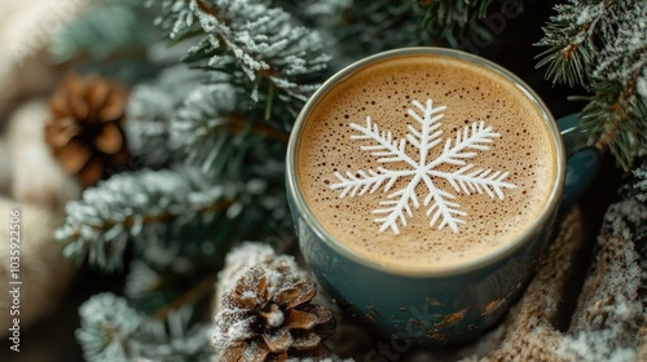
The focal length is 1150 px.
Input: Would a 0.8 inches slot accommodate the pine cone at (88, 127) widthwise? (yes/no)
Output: no
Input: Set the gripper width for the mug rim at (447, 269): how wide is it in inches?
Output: 3.5 inches
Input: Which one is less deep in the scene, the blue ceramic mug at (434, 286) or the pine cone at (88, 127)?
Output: the blue ceramic mug
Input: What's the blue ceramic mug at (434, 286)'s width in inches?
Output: 3.8 inches
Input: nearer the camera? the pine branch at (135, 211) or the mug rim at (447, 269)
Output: the mug rim
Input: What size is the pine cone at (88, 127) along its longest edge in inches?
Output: 1.9 inches
